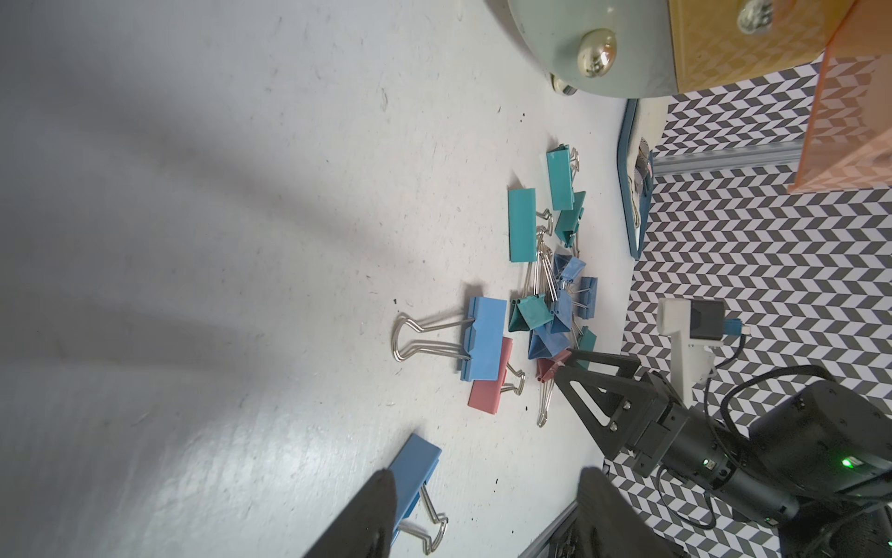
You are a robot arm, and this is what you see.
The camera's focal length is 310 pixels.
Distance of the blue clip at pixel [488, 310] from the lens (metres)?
0.203 metres
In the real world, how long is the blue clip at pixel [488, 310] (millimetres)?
50 millimetres
